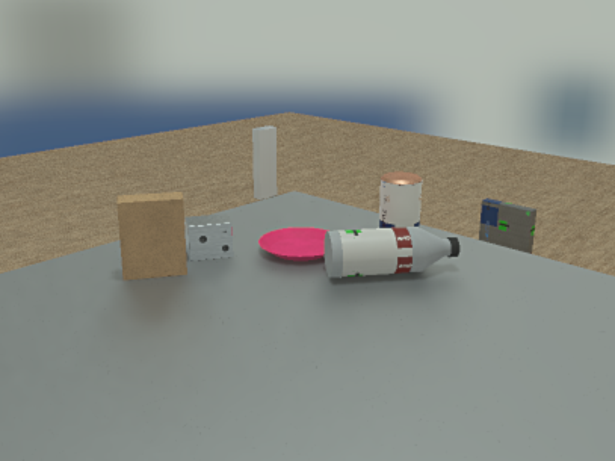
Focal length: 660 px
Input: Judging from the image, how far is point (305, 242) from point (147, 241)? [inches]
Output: around 11 inches
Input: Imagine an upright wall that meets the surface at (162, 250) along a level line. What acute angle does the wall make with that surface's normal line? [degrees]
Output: around 90 deg
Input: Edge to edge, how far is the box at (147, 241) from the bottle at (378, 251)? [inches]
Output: around 8 inches
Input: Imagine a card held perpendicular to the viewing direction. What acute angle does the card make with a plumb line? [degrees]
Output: around 19 deg
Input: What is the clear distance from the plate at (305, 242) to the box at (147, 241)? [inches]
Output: around 5 inches
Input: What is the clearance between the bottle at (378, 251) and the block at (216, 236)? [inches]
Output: around 6 inches
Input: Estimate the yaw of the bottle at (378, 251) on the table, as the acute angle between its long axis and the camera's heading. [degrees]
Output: around 81 deg
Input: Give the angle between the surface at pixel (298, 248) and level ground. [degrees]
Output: around 5 deg
